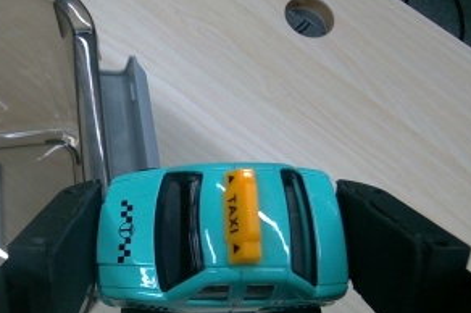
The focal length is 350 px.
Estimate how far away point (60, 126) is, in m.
0.283
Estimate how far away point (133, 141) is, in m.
0.177
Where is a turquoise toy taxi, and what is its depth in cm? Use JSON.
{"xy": [221, 231], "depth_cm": 7.0}
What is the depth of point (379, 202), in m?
0.076
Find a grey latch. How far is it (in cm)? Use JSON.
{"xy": [125, 116], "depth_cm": 18.2}
